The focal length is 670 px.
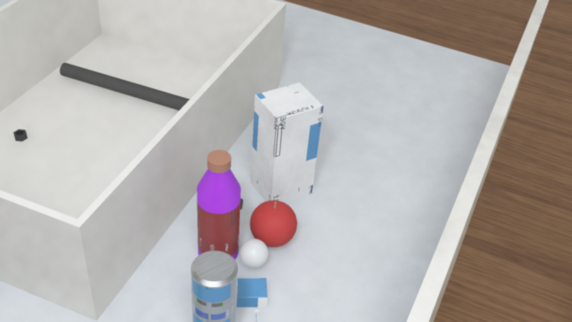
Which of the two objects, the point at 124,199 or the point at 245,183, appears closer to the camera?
the point at 124,199

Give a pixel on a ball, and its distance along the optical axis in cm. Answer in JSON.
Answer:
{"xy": [253, 253], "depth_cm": 89.8}

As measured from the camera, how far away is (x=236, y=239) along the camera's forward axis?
90.8cm

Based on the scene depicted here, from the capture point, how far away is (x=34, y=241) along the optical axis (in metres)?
0.78

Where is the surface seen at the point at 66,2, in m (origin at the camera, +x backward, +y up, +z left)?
(-1.222, 0.291, 0.402)

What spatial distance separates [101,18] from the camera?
4.382ft

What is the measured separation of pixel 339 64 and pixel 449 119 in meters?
0.25

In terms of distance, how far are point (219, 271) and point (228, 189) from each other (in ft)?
0.43

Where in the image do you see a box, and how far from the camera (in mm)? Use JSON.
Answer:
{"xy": [285, 142], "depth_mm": 943}

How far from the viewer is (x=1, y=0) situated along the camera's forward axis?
1.44 meters

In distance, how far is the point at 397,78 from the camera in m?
1.32

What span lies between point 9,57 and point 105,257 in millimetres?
493

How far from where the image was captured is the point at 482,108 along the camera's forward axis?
126.0 centimetres

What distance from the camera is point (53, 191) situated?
1.00 metres

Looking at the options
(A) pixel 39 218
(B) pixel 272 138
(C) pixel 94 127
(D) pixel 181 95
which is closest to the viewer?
(A) pixel 39 218

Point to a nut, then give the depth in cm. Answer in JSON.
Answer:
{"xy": [20, 135], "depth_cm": 109.8}

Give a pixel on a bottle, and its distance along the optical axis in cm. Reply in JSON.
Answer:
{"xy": [218, 206], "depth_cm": 84.5}

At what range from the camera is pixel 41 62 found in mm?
1207

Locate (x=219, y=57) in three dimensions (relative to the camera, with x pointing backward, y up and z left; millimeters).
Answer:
(-1278, 199, 128)

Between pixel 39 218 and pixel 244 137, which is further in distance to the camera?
pixel 244 137

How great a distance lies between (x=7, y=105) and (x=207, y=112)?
0.41 metres
